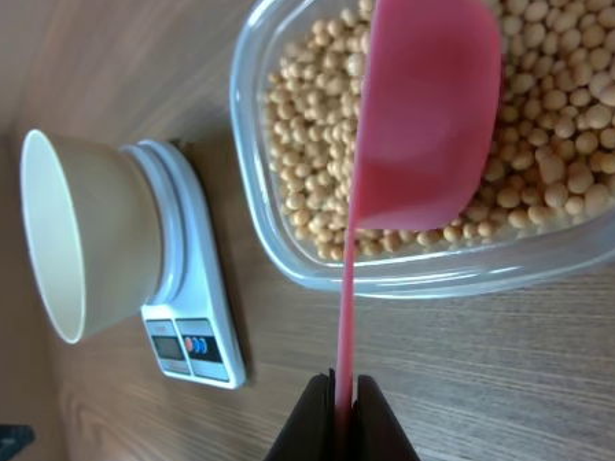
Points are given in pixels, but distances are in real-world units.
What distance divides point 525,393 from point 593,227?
0.116 meters

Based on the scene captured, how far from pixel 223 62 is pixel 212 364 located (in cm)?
23.7

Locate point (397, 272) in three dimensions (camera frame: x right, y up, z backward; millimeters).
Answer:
(30, -14, -147)

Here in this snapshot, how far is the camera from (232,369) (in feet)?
1.157

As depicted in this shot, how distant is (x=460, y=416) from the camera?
0.697 feet

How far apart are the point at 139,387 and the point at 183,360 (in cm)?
20.8

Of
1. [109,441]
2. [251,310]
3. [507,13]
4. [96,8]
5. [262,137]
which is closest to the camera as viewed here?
[507,13]

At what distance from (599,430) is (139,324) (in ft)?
1.633

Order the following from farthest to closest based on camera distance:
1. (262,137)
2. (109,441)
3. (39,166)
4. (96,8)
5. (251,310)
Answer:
1. (109,441)
2. (96,8)
3. (39,166)
4. (251,310)
5. (262,137)

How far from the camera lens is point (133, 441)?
63.7 centimetres

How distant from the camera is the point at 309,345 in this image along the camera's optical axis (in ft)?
0.976

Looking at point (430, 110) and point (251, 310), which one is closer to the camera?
point (430, 110)

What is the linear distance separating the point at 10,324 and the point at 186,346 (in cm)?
81.2

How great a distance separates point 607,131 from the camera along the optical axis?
0.389 ft

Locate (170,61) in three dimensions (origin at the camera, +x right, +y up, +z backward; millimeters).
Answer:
(-116, 146, -393)

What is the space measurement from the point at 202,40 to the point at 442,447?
324 mm

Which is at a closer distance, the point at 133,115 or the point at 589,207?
the point at 589,207

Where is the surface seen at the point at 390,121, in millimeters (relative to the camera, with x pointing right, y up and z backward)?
(20, 26, -105)

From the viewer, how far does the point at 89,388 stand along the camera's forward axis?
0.782 metres

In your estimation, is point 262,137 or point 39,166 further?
point 39,166

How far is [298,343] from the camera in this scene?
30.7 centimetres

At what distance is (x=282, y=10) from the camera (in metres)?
0.170

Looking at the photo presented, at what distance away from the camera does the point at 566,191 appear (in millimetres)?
123
